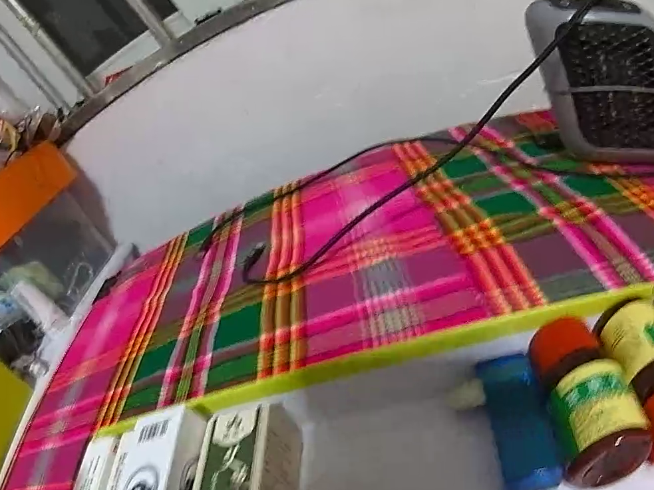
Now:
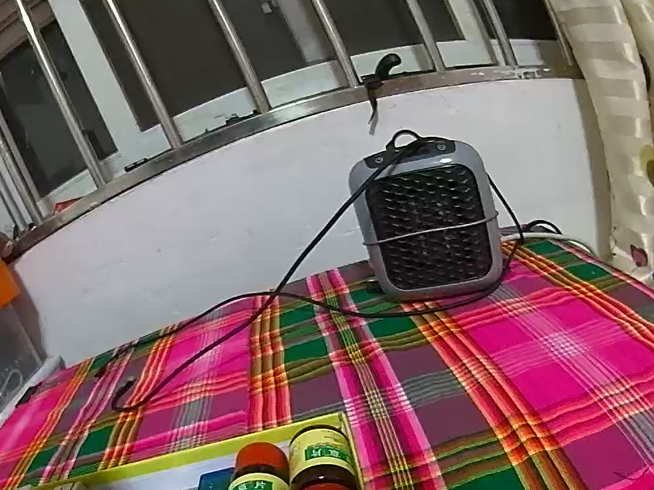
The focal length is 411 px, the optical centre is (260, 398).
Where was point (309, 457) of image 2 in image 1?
[653, 340]
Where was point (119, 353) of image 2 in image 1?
[222, 222]
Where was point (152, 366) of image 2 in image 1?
[284, 229]
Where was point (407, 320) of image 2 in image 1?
[604, 183]
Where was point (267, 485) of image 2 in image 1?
[619, 381]
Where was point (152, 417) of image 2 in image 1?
[320, 288]
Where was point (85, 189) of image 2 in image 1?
[143, 53]
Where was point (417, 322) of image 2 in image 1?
[617, 186]
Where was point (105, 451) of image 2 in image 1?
[260, 339]
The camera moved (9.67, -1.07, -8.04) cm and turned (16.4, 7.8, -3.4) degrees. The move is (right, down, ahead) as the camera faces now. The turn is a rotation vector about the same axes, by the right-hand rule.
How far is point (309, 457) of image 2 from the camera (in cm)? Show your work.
In image 1: (653, 340)
Lens distortion: too large to triangulate
Estimated depth ≈ 18.6 cm
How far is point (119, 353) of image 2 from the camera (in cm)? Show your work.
In image 1: (222, 222)
Lens distortion: too large to triangulate
Estimated depth ≈ 52.6 cm
